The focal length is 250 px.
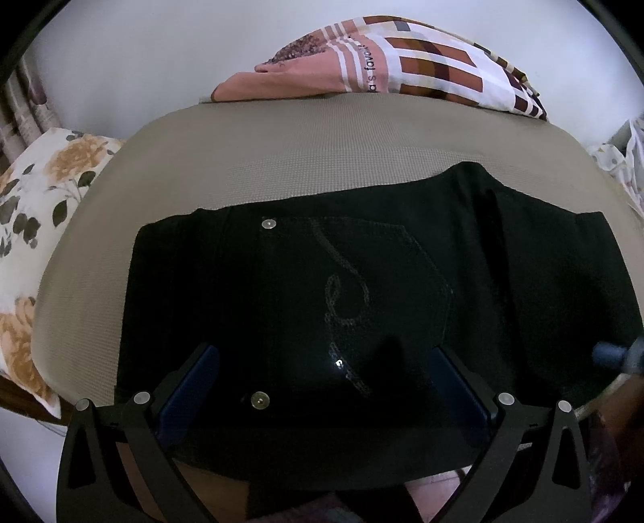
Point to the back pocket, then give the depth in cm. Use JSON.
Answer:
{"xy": [362, 290], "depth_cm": 14.6}

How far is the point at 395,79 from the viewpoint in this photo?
301 mm

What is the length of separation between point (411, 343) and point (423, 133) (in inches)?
10.90

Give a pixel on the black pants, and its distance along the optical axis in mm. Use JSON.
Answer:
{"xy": [306, 306], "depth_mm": 139}

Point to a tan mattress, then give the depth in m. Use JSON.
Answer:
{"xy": [282, 153], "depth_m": 0.265}

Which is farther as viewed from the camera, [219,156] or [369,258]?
[219,156]

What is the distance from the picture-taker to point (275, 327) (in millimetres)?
132

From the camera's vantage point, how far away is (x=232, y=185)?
0.801 feet

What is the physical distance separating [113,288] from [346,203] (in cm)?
25.2

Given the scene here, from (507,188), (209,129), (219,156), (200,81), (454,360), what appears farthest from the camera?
(200,81)

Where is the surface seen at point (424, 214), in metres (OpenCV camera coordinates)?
(0.081, -0.046, 0.182)

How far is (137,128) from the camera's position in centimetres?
51.3

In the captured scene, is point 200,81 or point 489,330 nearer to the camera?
point 489,330

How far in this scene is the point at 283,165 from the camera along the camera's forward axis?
252 mm

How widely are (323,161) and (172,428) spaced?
0.263m

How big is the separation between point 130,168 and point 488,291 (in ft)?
1.716

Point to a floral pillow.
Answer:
[36,209]

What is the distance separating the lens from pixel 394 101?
1.032 ft

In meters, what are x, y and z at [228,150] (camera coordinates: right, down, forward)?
(-0.127, -0.163, 0.284)

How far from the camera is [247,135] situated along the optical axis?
0.983ft

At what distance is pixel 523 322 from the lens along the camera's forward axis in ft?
0.437
